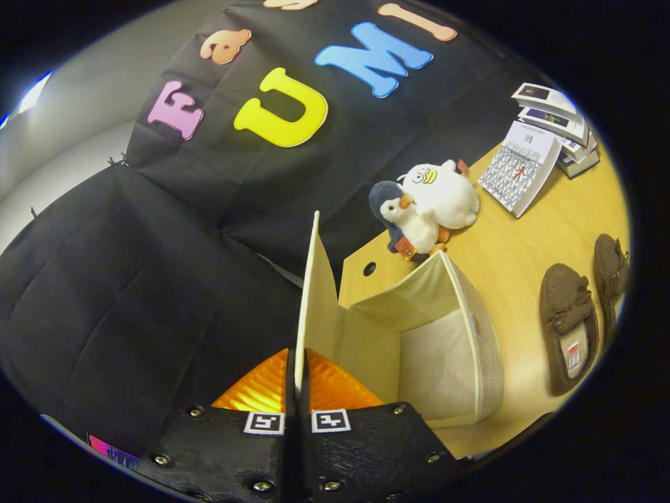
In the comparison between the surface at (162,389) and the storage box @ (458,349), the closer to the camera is the storage box @ (458,349).
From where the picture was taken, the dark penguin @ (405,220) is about 0.49 meters away.
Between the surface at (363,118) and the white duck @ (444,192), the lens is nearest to the white duck @ (444,192).
